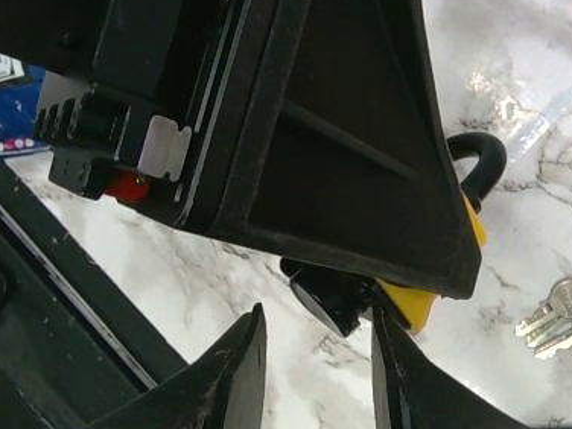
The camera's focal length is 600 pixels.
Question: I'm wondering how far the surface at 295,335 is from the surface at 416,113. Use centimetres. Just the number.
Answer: 21.0

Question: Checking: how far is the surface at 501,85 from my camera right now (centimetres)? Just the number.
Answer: 28.0

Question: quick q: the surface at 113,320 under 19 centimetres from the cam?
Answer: no

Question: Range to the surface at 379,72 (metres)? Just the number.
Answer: 0.124

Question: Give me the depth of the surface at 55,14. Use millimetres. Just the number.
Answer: 108

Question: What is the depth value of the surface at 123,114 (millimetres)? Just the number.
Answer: 95

